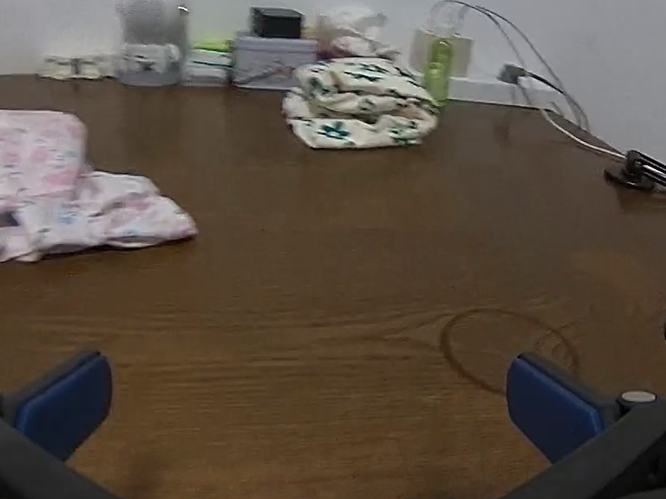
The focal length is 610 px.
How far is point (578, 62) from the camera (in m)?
0.860
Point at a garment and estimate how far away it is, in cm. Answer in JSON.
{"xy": [345, 100], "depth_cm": 59.5}
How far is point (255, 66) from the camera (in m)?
0.738
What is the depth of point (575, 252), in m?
0.421
